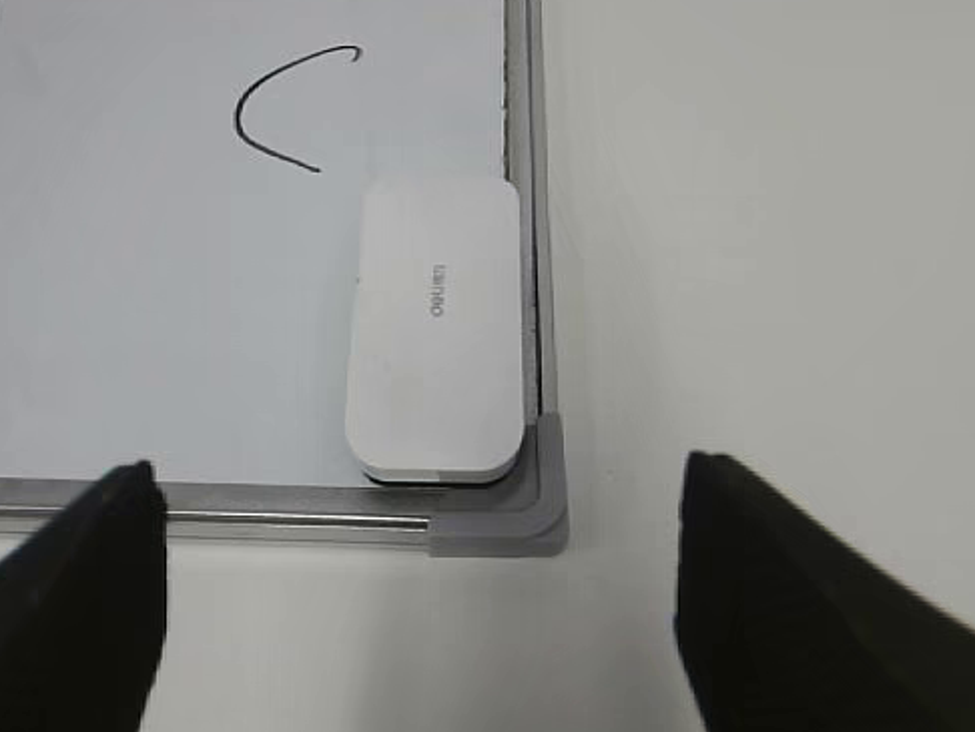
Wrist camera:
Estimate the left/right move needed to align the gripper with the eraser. right: 0.010m
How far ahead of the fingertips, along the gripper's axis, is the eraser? 0.220m
